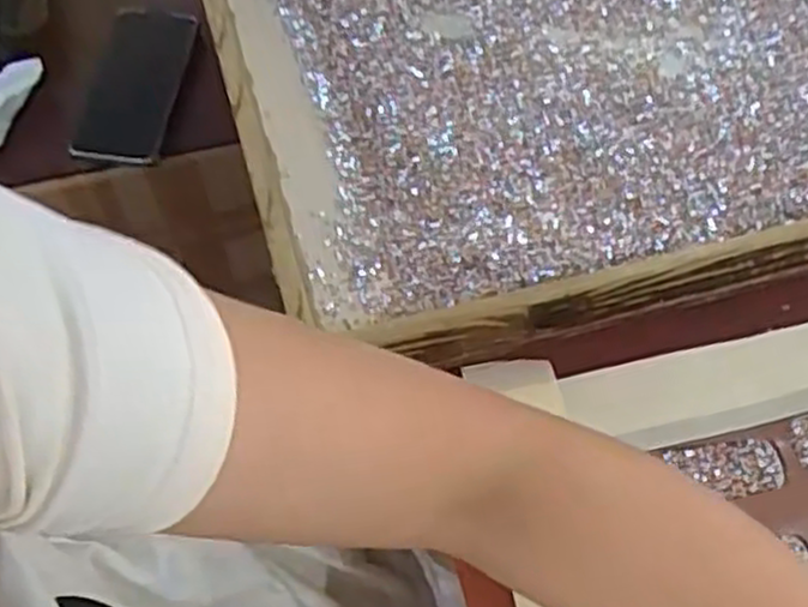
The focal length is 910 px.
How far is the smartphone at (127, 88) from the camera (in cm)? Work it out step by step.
Opposite edges: (161, 10), (110, 164)
Real size across the view ~ 14.3 cm
Apparent size = sqrt((161 - 110)**2 + (164 - 10)**2) = 162 px
Distance = focal length * real size / apparent size = 910 * 14.3 / 162 = 80.3 cm
